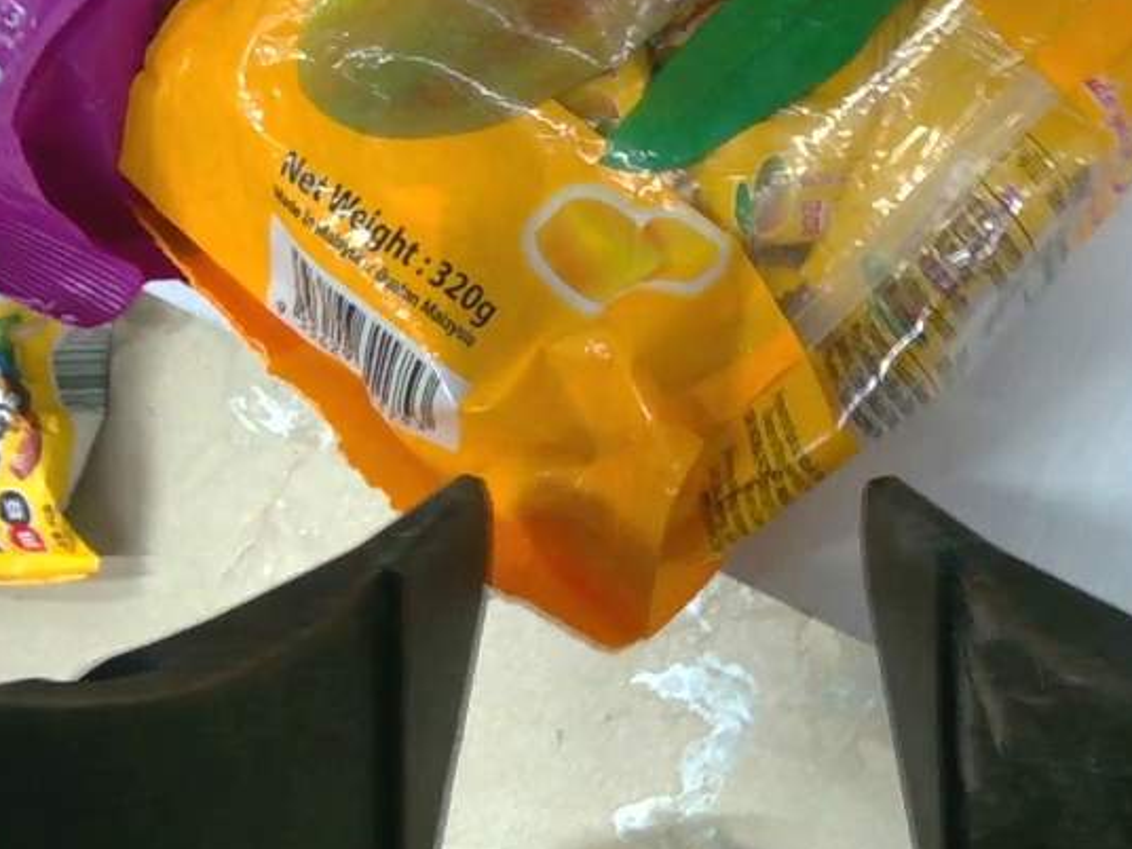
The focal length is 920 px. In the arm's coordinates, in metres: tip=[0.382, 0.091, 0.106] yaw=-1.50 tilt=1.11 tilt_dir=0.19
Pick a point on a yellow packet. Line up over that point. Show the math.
Yellow packet: pixel (1, 539)
Spot straight below the gripper: (676, 495)
Offset right in the image ≈ -0.228 m
Offset up in the image ≈ -0.002 m
Image right, in the arm's axes = (cos(yaw), sin(yaw)) = (cos(-1.50), sin(-1.50)) = (0.071, -0.997)
Image up, in the arm's axes = (-sin(yaw), cos(yaw)) = (0.997, 0.071)
Move = offset right * image right + offset up * image up = -0.228 * (0.071, -0.997) + (-0.002) * (0.997, 0.071) = (-0.018, 0.227) m
New position = tip + move = (0.382, 0.091) + (-0.018, 0.227) = (0.364, 0.318) m
Length of the move = sqrt((-0.018)^2 + 0.227^2) = 0.228 m
Lined up to begin with (within 0.02 m)? 0.228 >= 0.02, so no
